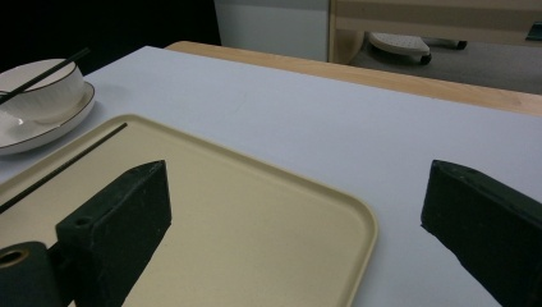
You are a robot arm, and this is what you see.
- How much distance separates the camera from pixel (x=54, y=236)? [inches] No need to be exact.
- Roughly 10 in
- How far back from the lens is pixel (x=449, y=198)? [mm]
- Roughly 79 mm
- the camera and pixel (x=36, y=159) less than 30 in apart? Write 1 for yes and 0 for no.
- 1
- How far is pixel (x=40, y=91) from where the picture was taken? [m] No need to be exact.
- Roughly 0.35 m
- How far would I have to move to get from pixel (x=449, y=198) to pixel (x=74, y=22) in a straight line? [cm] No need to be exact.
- Roughly 127 cm
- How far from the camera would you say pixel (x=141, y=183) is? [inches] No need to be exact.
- Roughly 3 in
